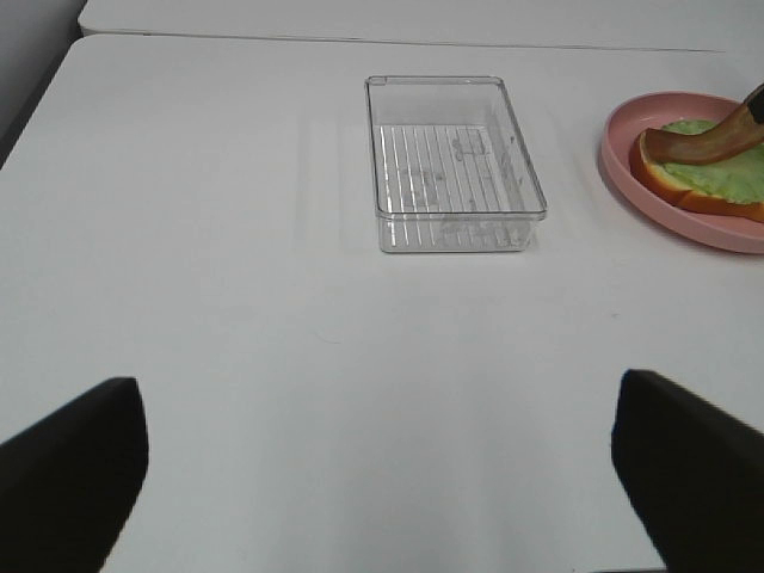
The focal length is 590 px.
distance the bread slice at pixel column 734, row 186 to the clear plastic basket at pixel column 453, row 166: 0.237m
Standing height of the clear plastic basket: 0.045m
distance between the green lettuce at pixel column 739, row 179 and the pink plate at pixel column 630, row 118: 0.121m
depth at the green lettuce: 0.506m
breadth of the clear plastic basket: 0.140m
